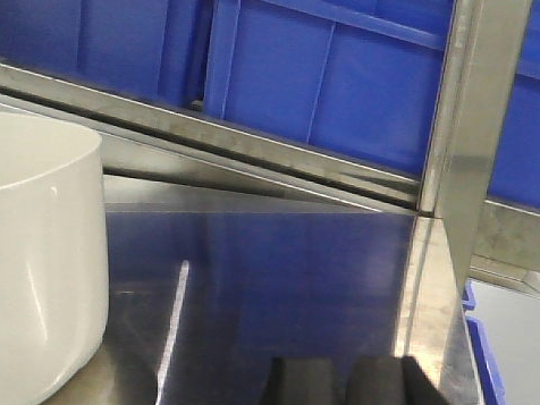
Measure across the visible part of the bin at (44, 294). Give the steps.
Physical size ~ 14.3 cm
Opposite edges: (44, 118), (44, 401)
Size in pixels = 401 - 118 = 283 px
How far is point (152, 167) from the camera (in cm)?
59.7
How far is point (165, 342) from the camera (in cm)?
34.0
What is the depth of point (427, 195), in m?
0.58
